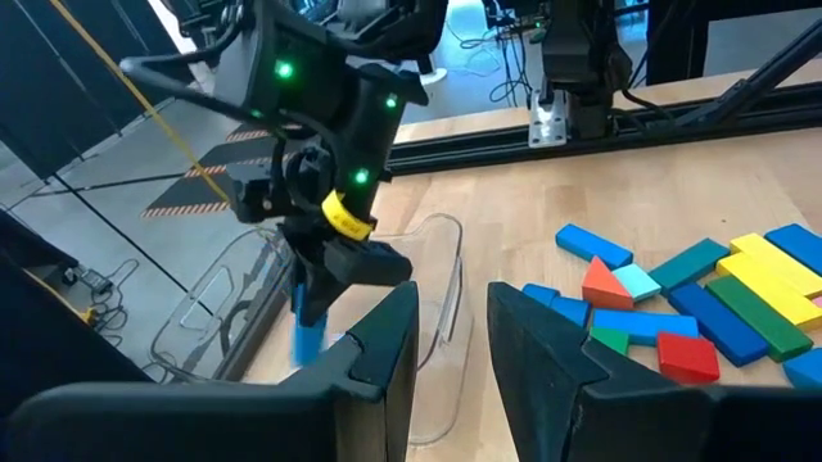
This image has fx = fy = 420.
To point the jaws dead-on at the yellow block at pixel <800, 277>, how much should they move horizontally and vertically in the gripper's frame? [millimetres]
To line the gripper up with the yellow block at pixel <800, 277> in its own frame, it should move 291 millimetres to the right and 86 millimetres down.

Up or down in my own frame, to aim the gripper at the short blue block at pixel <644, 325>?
For pointing at the short blue block at pixel <644, 325>, the required vertical shift in the tool frame is down.

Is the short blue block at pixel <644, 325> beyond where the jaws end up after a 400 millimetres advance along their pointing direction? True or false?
False

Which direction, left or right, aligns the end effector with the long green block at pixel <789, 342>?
With respect to the fingers, the long green block at pixel <789, 342> is located on the right.

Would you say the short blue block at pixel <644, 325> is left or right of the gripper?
The short blue block at pixel <644, 325> is positioned to the gripper's right.

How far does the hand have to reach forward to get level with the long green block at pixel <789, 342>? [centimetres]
In the pointing direction, the distance still to close between the jaws and the long green block at pixel <789, 342> is 15.0 centimetres.

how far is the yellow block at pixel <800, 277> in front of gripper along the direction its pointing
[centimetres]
The yellow block at pixel <800, 277> lies ahead of the gripper tips, along the gripper axis, by 19.6 centimetres.

